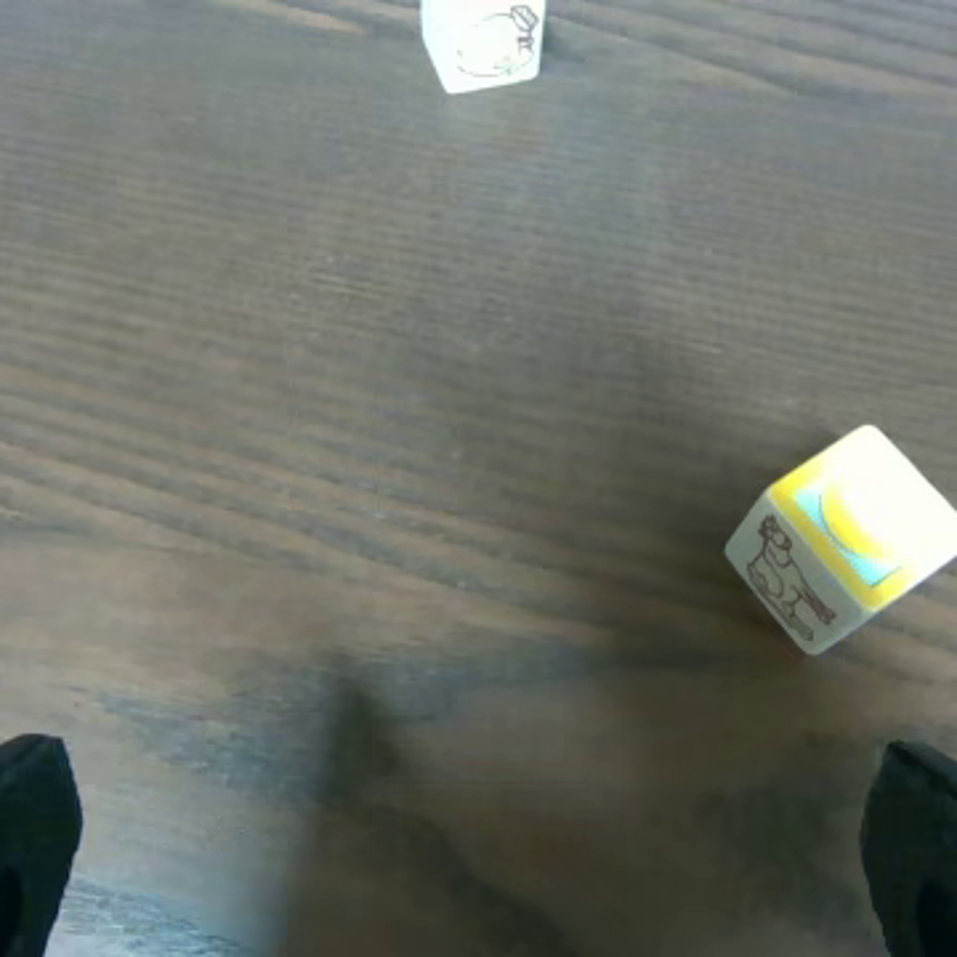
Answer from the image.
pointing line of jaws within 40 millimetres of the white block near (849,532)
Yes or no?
No

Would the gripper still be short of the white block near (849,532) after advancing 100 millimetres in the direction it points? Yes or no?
No

